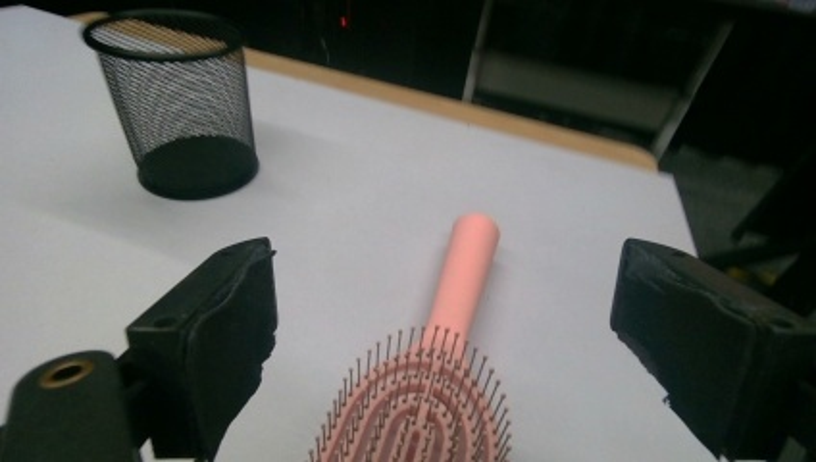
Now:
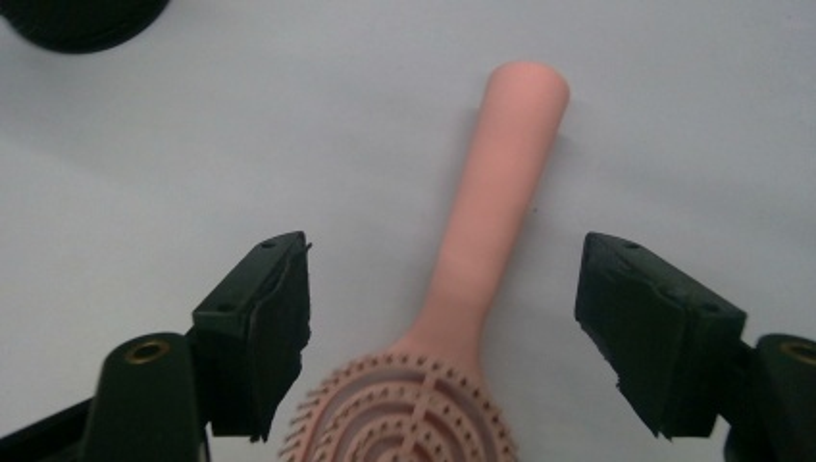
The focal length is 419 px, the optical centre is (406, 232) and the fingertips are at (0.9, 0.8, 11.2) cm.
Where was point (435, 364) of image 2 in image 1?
[439, 355]
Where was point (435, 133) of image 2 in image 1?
[420, 256]
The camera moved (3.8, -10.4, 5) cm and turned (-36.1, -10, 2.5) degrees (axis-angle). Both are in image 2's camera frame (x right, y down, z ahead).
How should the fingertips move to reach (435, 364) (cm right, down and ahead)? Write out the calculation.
In image 1: (439, 355)
Lens distortion: small
With the camera's turn undone = (439, 355) rotated by (36.1, 10, -2.5) degrees = (518, 77)
Parallax in y = 77 - 364 = -287 px
Pixels from centre = 77 - 232 = -155 px
Depth = (focal length * move down - pixels from centre * move ahead) / parallax = (419 * (-10.4) - (-155) * 5) / (-287) = (-4357.6 - (-775)) / (-287) = -3582.6 / (-287) = 12.5 cm
Right of the camera = (x - centre x) * depth / focal length = (435 - 406) * 12.5 / 419 = 0.9 cm
Down from the camera = (y - centre y) * depth / focal length = (364 - 232) * 12.5 / 419 = 3.9 cm
From the fingertips = (right, down, depth) - fingertips = (0.9, 3.9, 12.5) - (0.9, 0.8, 11.2) = (0.0, 3.1, 1.3) cm
Between the fingers? no
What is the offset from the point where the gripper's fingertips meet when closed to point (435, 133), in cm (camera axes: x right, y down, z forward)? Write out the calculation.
In image 1: (420, 256)
Lens distortion: small
With the camera's turn undone = (420, 256) rotated by (36.1, 10, -2.5) degrees = (502, -45)
Parallax in y = -45 - 133 = -178 px
Pixels from centre = -45 - 232 = -277 px
Depth = (focal length * move down - pixels from centre * move ahead) / parallax = (419 * (-10.4) - (-277) * 5) / (-178) = (-4357.6 - (-1385)) / (-178) = -2972.6 / (-178) = 16.7 cm
Right of the camera = (x - centre x) * depth / focal length = (435 - 406) * 16.7 / 419 = 1.2 cm
Down from the camera = (y - centre y) * depth / focal length = (133 - 232) * 16.7 / 419 = -3.9 cm
From the fingertips = (right, down, depth) - fingertips = (1.2, -3.9, 16.7) - (0.9, 0.8, 11.2) = (0.3, -4.7, 5.5) cm
Between the fingers? no
